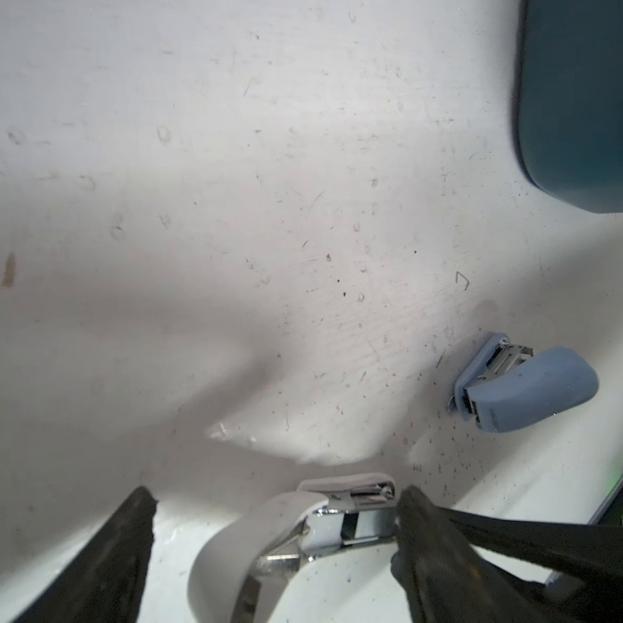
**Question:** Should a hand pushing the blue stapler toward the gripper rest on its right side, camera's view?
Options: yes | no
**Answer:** yes

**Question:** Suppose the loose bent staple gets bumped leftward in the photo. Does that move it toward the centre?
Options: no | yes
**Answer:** yes

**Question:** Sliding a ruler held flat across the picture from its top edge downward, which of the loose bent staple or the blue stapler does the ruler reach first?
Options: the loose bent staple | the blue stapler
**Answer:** the loose bent staple

